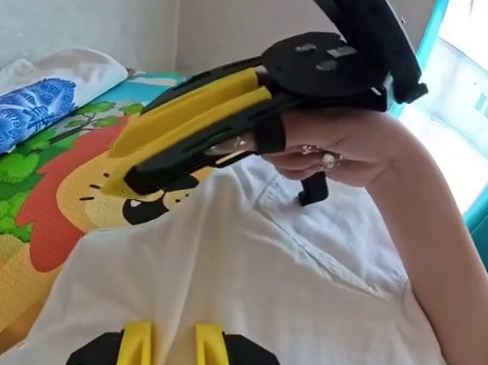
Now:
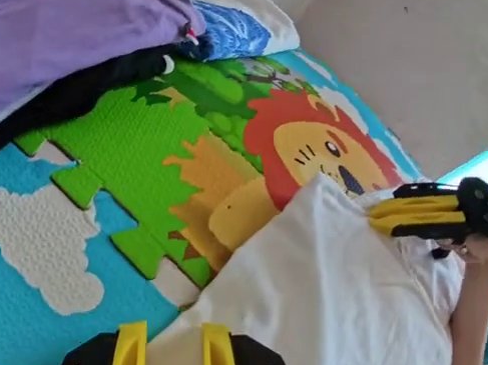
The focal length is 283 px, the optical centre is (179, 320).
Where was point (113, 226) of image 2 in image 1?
out of view
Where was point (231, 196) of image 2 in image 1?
out of view
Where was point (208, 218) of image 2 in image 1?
out of view
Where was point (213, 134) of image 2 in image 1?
out of view
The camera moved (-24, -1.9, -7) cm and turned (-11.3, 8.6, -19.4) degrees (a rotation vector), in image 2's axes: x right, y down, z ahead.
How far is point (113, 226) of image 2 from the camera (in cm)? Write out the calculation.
Same point in image 1: out of view, so can't triangulate
Depth by eye ≈ 21.6 cm
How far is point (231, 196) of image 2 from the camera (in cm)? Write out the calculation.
Same point in image 1: out of view, so can't triangulate
Depth by eye ≈ 26.0 cm
